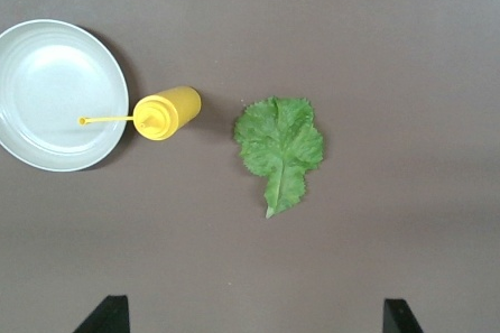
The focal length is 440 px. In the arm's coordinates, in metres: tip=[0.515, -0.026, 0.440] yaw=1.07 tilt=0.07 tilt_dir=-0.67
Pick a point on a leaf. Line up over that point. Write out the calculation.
Leaf: pixel (279, 140)
Where the gripper would land: (281, 136)
Gap right in the picture ≈ -0.002 m
Gap up in the picture ≈ -0.006 m
Picture right, in the arm's axes = (cos(yaw), sin(yaw)) = (cos(1.07), sin(1.07)) = (0.480, 0.877)
Picture up, in the arm's axes = (-sin(yaw), cos(yaw)) = (-0.877, 0.480)
Move = gap right × picture right + gap up × picture up = -0.002 × (0.480, 0.877) + (-0.006) × (-0.877, 0.480) = (0.004, -0.005) m
Goal = tip + move = (0.515, -0.026) + (0.004, -0.005) = (0.519, -0.031) m
Distance to move = √(0.004² + (-0.005)²) = 0.006 m
Lined up before moving (within 0.02 m)? 0.006 < 0.02, so yes
